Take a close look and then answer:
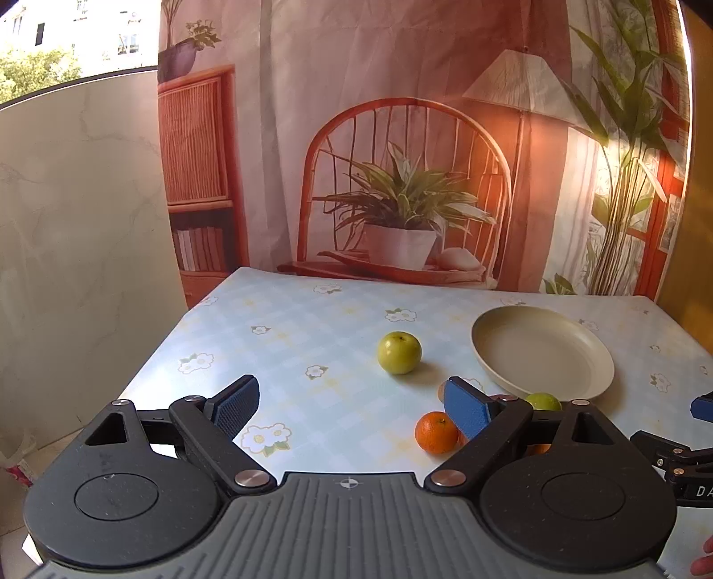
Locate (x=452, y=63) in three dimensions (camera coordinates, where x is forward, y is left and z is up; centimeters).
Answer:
(45.9, -18.3, 41.6)

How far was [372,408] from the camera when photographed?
31.5 centimetres

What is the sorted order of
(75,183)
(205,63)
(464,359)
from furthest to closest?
1. (75,183)
2. (205,63)
3. (464,359)

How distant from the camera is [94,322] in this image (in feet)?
2.509

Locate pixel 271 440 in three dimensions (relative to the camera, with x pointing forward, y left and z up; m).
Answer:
(0.277, 0.070, -0.126)

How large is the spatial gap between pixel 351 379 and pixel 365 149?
416 mm

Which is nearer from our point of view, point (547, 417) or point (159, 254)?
point (547, 417)

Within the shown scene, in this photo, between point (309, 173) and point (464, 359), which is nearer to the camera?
point (464, 359)

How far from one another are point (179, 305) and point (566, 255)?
1.064 m

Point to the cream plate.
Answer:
(542, 352)

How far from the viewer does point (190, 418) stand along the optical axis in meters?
0.083

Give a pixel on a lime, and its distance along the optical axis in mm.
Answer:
(542, 401), 249 mm

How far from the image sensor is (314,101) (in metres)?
0.528

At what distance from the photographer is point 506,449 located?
7.0 cm

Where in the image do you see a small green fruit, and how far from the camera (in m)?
(399,352), 0.338 m

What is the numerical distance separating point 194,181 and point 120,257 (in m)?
0.373

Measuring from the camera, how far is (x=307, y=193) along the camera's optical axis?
0.622 m

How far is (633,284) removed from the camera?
58.8 centimetres

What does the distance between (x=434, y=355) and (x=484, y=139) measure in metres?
0.407

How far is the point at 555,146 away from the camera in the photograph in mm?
500
